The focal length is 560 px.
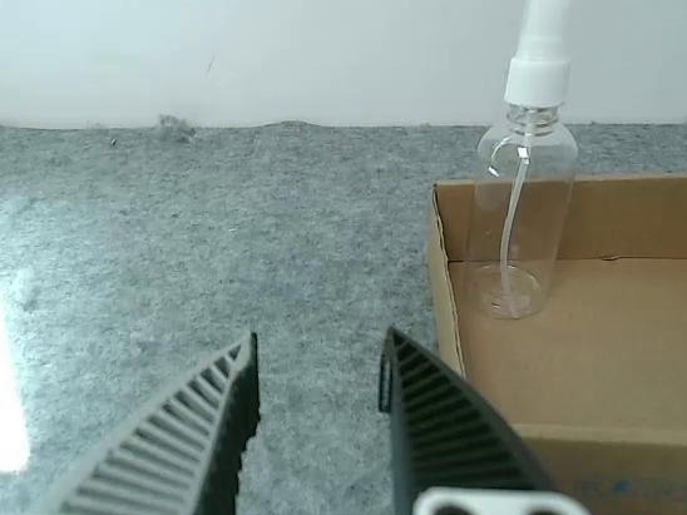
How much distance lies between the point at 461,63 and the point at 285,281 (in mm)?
296

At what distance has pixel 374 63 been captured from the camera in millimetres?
541

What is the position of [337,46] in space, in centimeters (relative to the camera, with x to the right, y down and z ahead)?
(-0.5, -20.0, 53.5)

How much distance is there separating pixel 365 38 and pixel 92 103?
1.006ft

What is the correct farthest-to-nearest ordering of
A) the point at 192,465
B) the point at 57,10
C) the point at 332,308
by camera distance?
the point at 57,10, the point at 332,308, the point at 192,465

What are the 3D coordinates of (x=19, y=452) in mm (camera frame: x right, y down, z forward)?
(-156, 94, 267)

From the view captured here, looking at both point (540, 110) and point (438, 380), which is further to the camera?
point (540, 110)

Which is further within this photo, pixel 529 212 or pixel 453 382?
pixel 529 212

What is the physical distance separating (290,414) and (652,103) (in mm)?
459

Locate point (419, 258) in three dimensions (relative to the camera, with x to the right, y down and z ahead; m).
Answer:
(0.051, 0.001, 0.382)

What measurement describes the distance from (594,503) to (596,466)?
0.93 inches

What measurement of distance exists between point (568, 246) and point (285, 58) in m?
0.33

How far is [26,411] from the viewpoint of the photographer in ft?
0.94

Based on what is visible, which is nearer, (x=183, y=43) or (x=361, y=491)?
(x=361, y=491)

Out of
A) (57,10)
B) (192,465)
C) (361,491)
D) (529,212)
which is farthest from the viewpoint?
(57,10)

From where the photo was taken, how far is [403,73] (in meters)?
0.54

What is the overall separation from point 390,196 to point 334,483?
0.845 ft

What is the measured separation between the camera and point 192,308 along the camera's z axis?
13.71 inches

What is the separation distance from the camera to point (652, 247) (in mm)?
358

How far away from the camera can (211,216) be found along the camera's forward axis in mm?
439

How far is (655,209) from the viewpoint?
342 millimetres

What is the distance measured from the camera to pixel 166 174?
0.50 metres

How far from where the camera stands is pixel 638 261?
36.1 centimetres
